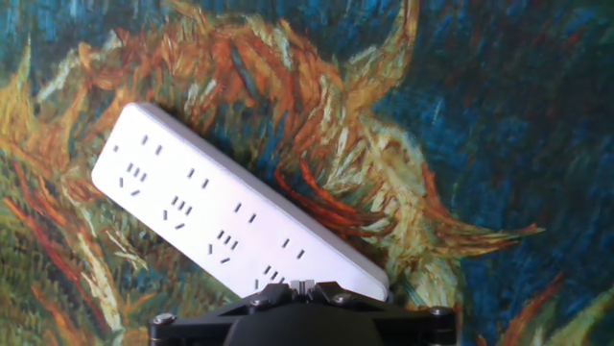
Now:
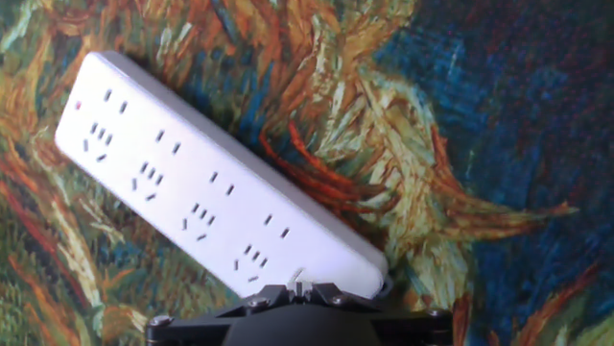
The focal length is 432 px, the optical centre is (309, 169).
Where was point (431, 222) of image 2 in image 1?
[424, 243]
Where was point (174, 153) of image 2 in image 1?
[203, 187]
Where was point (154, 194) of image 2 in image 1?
[183, 224]
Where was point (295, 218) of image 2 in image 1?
[310, 242]
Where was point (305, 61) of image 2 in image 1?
[314, 112]
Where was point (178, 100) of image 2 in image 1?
[205, 143]
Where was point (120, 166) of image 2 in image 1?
[152, 199]
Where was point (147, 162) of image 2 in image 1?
[177, 196]
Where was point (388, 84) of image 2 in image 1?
[384, 130]
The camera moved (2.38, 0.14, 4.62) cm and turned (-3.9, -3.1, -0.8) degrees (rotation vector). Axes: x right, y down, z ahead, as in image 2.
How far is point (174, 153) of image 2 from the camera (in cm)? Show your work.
In image 1: (203, 187)
Lens distortion: small
Without the rotation = (203, 187) rotated by (3.9, 3.1, 0.8) degrees = (227, 156)
Disparity in x = 227 - 174 = 53 px
Pixels from centre = 227 - 309 = -82 px
Depth = (focal length × move right - pixels from centre × move ahead) / disparity = (432 × 2.38 - (-82) × 4.62) / 53 = (1028.16 - (-378.84)) / 53 = 1407 / 53 = 26.5 cm
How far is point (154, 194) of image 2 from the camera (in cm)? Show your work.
In image 1: (183, 224)
Lens distortion: small
Without the rotation = (183, 224) rotated by (3.9, 3.1, 0.8) degrees = (208, 192)
Disparity in x = 208 - 154 = 54 px
Pixels from centre = 208 - 309 = -101 px
Depth = (focal length × move right - pixels from centre × move ahead) / disparity = (432 × 2.38 - (-101) × 4.62) / 54 = (1028.16 - (-466.62)) / 54 = 1494.78 / 54 = 27.7 cm
